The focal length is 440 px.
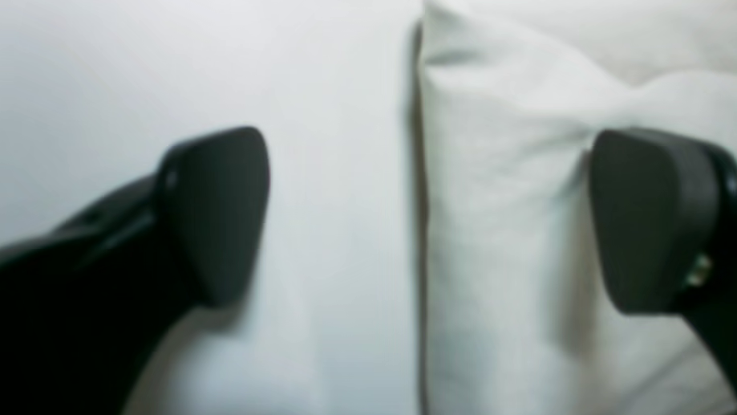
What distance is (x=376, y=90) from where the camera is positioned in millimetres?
121

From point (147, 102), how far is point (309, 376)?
82 millimetres

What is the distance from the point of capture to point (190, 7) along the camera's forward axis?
10.4cm

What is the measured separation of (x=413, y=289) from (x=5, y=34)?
4.36 inches

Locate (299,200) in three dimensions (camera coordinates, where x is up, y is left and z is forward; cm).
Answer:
(0.2, 1.8, 12.0)

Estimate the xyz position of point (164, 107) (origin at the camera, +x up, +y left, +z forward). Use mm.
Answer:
(23, 46, 107)

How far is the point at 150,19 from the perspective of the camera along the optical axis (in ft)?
0.337

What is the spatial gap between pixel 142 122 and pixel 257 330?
58mm

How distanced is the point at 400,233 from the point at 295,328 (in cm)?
3.9

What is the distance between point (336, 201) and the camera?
0.403ft

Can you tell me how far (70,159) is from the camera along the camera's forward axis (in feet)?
0.337

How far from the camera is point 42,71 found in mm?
98

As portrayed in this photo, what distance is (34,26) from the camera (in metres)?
0.096

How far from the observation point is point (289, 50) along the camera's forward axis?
0.113 meters

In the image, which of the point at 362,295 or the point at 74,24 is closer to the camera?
the point at 74,24

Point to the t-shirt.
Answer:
(553,209)
